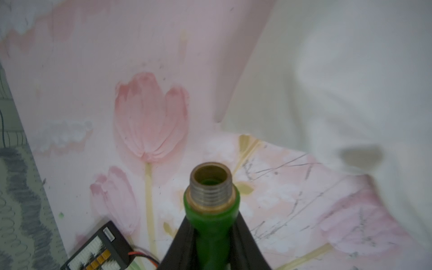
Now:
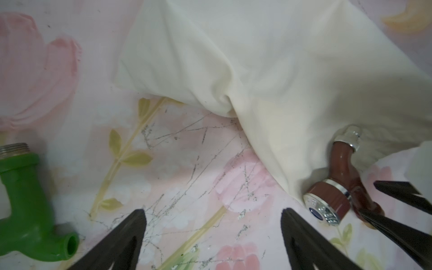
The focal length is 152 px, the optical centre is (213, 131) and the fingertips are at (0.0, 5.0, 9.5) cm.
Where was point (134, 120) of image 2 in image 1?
[236, 155]
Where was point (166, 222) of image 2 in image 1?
[267, 244]
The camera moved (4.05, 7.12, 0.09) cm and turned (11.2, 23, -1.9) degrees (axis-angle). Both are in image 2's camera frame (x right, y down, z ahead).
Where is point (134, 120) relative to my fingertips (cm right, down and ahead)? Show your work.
In image 1: (236, 155)
Lens distortion: small
Without the rotation = (236, 155) rotated by (-11.2, -23, 1.9) degrees = (172, 188)
Parallax in y = 188 - 120 = 68 px
Pixels from centre = 188 - 131 = 57 px
Depth = (focal length * move down - pixels from centre * move ahead) / parallax = (152 * 7.12 - 57 * 0.09) / 68 = (1082.24 - 5.13) / 68 = 1077.11 / 68 = 15.8 cm
Right of the camera = (x - centre x) * depth / focal length = (134 - 213) * 15.8 / 152 = -8.2 cm
Down from the camera = (y - centre y) * depth / focal length = (120 - 131) * 15.8 / 152 = -1.1 cm
From the fingertips = (right, down, depth) - fingertips = (-8.2, -1.1, 15.8) - (0.0, 5.0, 9.5) = (-8.2, -6.1, 6.3) cm
Between the fingers? no
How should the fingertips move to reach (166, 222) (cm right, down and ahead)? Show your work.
In image 1: (267, 244)
Lens distortion: small
Without the rotation = (267, 244) rotated by (-11.2, -23, 1.9) degrees = (203, 290)
Parallax in y = 290 - 222 = 68 px
Pixels from centre = 290 - 131 = 159 px
Depth = (focal length * move down - pixels from centre * move ahead) / parallax = (152 * 7.12 - 159 * 0.09) / 68 = (1082.24 - 14.31) / 68 = 1067.93 / 68 = 15.7 cm
Right of the camera: about -4.8 cm
Down from the camera: about 8.8 cm
From the fingertips = (right, down, depth) - fingertips = (-4.8, 8.8, 15.7) - (0.0, 5.0, 9.5) = (-4.8, 3.8, 6.2) cm
Between the fingers? no
